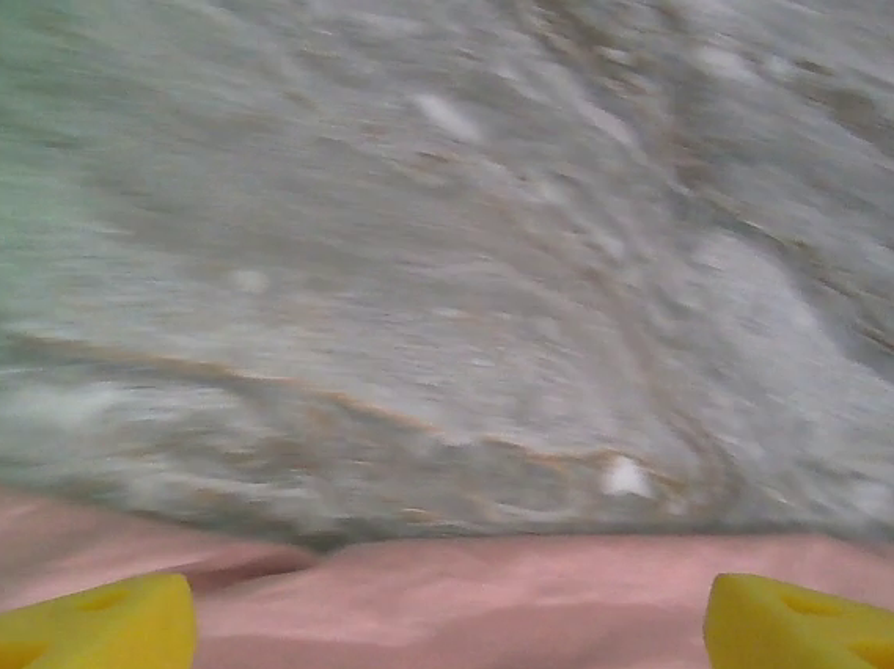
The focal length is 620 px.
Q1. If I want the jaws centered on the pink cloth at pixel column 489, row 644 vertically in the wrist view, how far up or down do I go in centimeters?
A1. Nudge it 12.6 centimeters down.

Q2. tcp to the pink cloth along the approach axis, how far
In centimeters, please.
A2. Approx. 10.4 centimeters.

